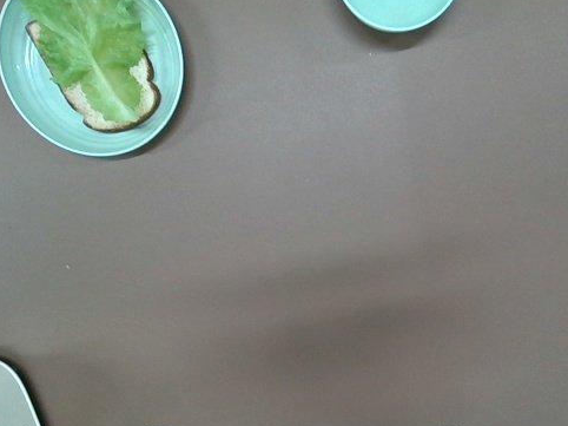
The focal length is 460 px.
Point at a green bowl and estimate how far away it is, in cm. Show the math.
Pixel: (391, 4)
Edges: (345, 4), (449, 4)
Size in the image = 449 - 345 = 104 px
Real size ~ 10.7 cm
Depth = focal length * real size / size in the image = 460 * 10.7 / 104 = 47.3 cm
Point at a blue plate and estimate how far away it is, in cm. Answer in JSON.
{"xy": [40, 102], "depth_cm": 51.1}
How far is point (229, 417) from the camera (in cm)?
61.0
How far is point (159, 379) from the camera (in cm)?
59.8
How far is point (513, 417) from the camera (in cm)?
61.5
